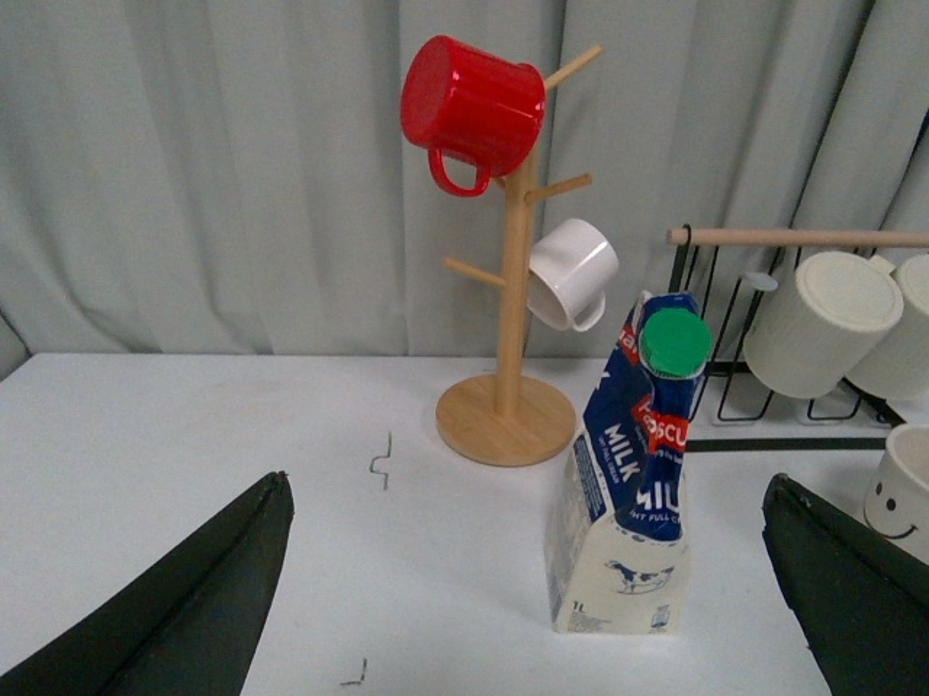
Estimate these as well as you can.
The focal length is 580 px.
Prompt: The green cap @ (675, 341) lands on which side, left or right, if the image is flipped side-to-side?
(A) left
(B) right
Response: (A) left

Prompt: Someone says the green cap @ (675, 341) is farther from the camera than the wooden mug tree @ (504, 419). Are they right?
(A) yes
(B) no
Response: (B) no

Prompt: Would placing the white cup @ (572, 261) require less free space than placing the green cap @ (675, 341)?
(A) no
(B) yes
Response: (A) no

Prompt: Could a hand that only just wraps around the green cap @ (675, 341) manage to wrap around the white cup @ (572, 261)?
(A) no
(B) yes
Response: (A) no

Prompt: Splitting the image down the middle and listing items per half, on which half's list, right or left, does the green cap @ (675, 341) not appear?
(A) left
(B) right
Response: (A) left

